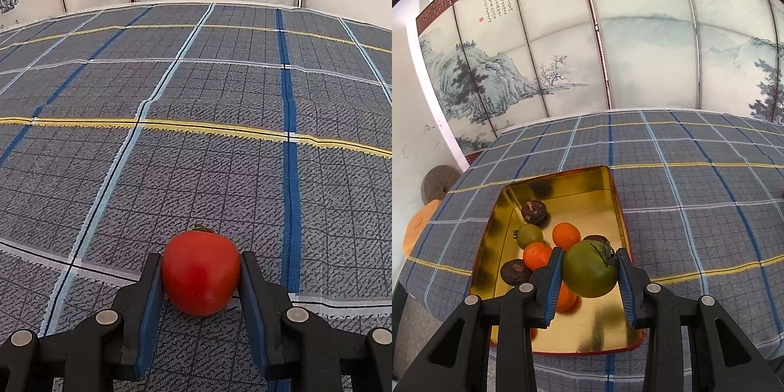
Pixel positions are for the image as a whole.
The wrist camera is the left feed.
**Question:** How far should the jaws open to grab the red tomato at pixel [201, 279], in centimeters?
**Answer:** About 3.0 centimeters, judging by the image.

**Question:** What's the depth of the plaid tablecloth at pixel [249, 160] in this frame, in centimeters?
**Answer:** 17.2 centimeters or so.

